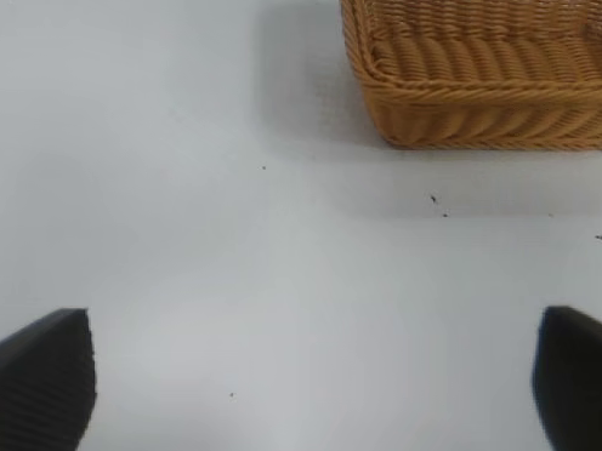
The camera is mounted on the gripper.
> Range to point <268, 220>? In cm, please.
Close to 39.3 cm.
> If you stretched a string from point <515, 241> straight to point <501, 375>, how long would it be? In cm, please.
Just about 9.1 cm.
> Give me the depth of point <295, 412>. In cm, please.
Roughly 32.2 cm from the viewpoint.
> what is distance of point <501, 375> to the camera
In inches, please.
I'd estimate 13.3 in.
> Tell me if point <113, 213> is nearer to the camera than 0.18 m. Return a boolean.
false
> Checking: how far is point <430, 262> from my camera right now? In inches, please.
It's roughly 14.9 in from the lens.
